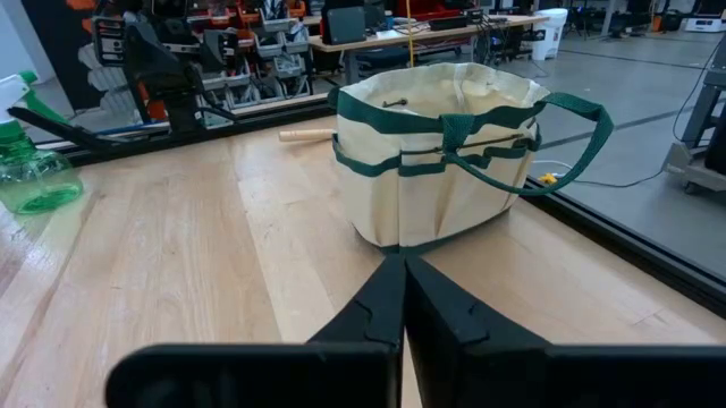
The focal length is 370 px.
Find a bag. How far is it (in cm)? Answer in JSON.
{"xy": [435, 151], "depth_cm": 27.7}
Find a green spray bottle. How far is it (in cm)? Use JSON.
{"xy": [41, 185], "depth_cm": 48.1}
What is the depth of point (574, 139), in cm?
272.3
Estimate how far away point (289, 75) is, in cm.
224.4
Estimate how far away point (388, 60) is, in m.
3.07
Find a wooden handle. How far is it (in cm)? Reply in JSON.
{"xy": [321, 134], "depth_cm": 63.0}
